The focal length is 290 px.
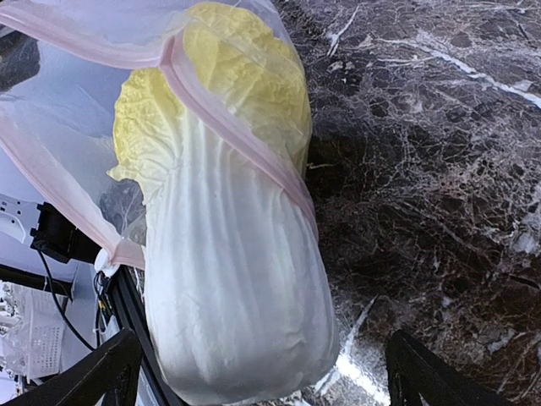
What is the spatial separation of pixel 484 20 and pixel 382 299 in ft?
0.690

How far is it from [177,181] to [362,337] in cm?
13.2

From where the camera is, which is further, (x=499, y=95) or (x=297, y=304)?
(x=499, y=95)

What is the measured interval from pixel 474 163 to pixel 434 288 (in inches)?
2.87

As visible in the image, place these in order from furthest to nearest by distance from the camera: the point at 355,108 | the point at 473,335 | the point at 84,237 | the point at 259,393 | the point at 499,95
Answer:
the point at 84,237 → the point at 355,108 → the point at 499,95 → the point at 473,335 → the point at 259,393

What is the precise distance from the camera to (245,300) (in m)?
0.077

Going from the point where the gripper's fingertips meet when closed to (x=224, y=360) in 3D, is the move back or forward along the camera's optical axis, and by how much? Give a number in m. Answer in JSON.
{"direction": "back", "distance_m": 0.024}

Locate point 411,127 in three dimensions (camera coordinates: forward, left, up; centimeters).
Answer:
(16.7, -9.6, 4.9)

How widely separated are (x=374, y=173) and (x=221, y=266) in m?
0.133

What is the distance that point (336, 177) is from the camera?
7.76 inches

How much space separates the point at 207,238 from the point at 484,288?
0.438 ft

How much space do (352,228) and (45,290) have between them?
79.5 cm

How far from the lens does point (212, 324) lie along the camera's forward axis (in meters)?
0.073

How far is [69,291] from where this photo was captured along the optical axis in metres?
0.643

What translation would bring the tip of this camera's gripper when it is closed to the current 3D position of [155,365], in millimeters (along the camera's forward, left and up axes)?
(183, 121, -131)

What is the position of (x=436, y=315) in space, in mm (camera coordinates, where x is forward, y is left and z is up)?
(124, -90, -58)

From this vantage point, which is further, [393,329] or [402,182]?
[402,182]

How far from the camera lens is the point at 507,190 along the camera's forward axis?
11.5 centimetres

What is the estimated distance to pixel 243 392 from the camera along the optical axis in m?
0.071

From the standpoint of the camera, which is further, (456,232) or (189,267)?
(456,232)

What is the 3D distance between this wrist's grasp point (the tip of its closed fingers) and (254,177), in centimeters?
6.1

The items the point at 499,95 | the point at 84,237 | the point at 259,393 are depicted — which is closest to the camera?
the point at 259,393

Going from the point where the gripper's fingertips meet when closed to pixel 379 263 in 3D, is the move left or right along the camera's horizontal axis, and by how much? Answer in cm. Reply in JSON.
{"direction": "right", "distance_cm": 6.7}

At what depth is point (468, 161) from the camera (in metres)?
0.135

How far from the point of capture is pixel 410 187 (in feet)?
0.515

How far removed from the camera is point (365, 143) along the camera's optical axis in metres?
0.188

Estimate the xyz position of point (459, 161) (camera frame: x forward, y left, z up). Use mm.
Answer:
(139, -113, 24)
